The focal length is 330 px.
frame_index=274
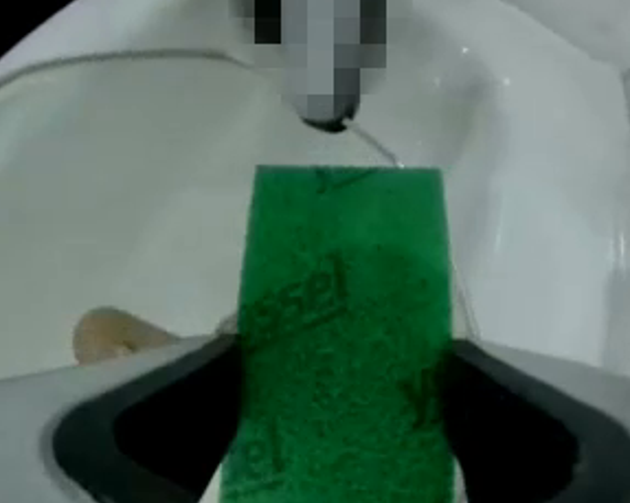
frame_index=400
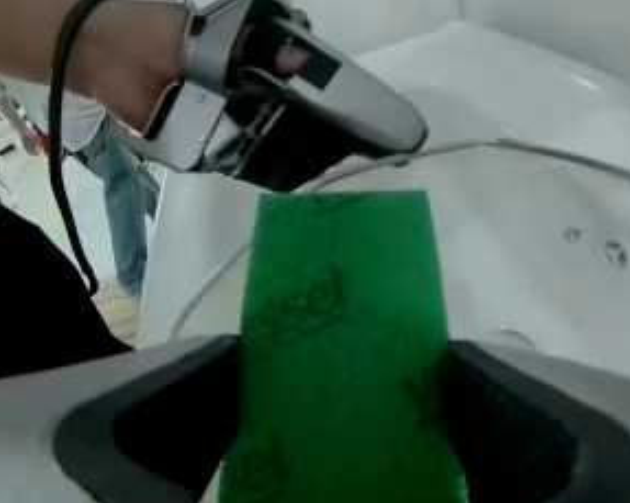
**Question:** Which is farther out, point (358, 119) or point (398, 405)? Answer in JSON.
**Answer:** {"result": "point (358, 119)"}

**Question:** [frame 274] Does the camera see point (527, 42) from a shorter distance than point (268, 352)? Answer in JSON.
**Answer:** {"result": false}

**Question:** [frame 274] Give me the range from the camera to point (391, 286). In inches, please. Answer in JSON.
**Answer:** {"result_in": 4.4}

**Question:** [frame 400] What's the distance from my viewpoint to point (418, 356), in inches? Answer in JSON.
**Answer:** {"result_in": 4.3}

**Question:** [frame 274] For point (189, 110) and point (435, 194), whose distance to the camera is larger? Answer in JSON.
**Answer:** {"result": "point (189, 110)"}

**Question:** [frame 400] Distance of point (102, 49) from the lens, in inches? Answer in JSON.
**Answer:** {"result_in": 6.0}

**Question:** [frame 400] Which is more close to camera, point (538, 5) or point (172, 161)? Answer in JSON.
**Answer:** {"result": "point (172, 161)"}

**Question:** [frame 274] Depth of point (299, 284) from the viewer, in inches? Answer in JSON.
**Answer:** {"result_in": 4.5}

